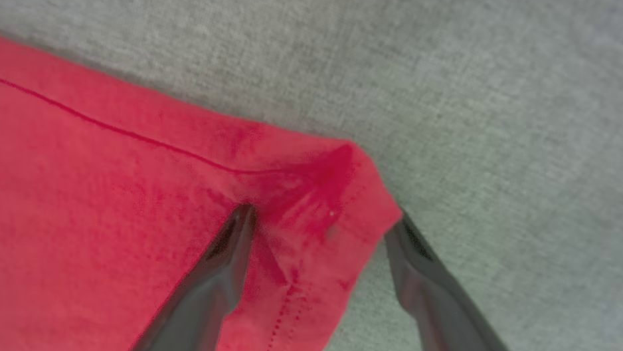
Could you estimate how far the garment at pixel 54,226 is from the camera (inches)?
3.6
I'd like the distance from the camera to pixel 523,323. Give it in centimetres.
11.0
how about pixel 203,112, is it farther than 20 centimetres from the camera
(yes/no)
No.
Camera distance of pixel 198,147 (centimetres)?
8.5
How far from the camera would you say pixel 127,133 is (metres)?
0.083
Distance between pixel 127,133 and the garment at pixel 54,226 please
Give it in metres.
0.038
